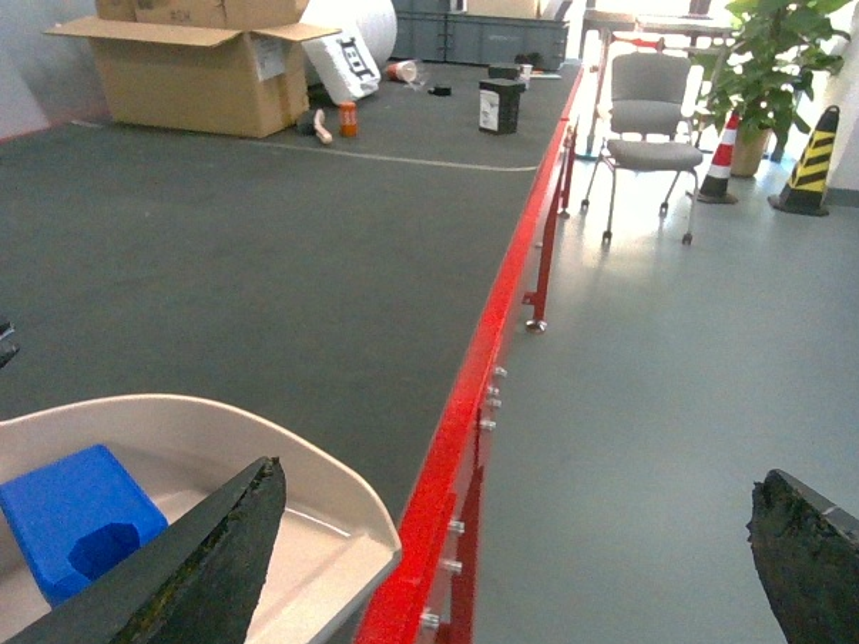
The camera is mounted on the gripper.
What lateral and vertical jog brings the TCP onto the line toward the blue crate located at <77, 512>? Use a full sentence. Getting the TCP in line with the blue crate located at <77, 512> takes 18.2 cm left and 11.5 cm down.
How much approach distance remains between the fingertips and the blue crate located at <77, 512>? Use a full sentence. The axial distance from the jaws to the blue crate located at <77, 512> is 10.0 cm.
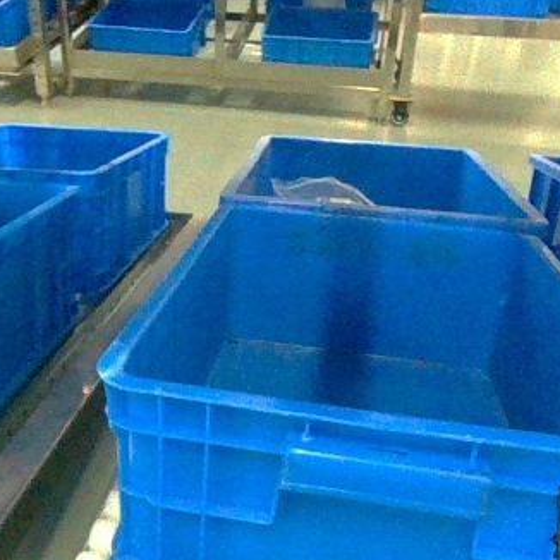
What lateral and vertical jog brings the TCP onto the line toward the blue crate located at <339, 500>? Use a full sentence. Getting the TCP in line with the blue crate located at <339, 500> takes 6.1 cm right and 19.4 cm down.
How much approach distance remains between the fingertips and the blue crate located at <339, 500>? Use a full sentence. The axial distance from the jaws to the blue crate located at <339, 500> is 20.6 cm.
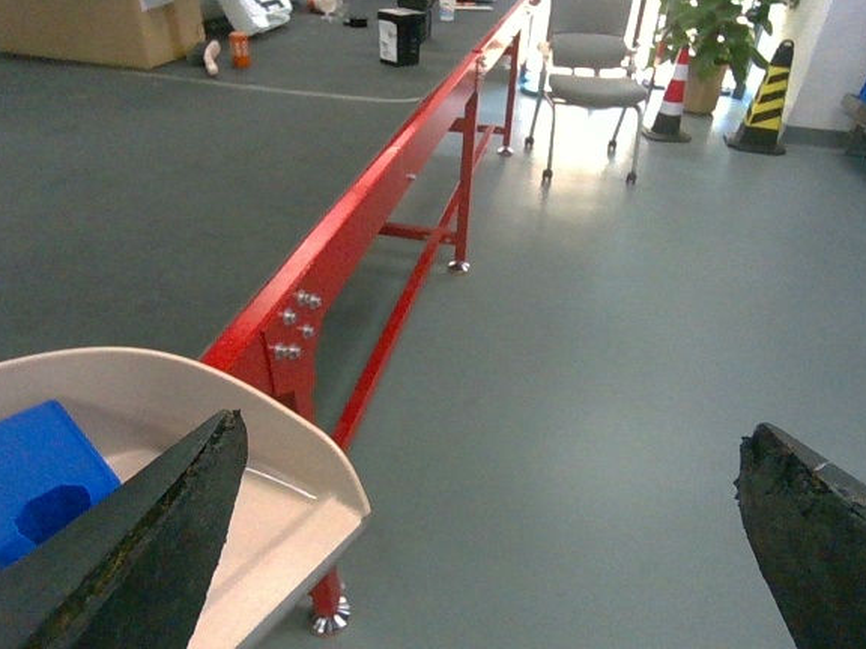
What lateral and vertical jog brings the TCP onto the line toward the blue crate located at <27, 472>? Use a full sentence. Getting the TCP in line with the blue crate located at <27, 472> takes 17.9 cm left and 11.3 cm down.
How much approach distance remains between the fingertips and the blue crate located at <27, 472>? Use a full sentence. The axial distance from the jaws to the blue crate located at <27, 472> is 9.7 cm.
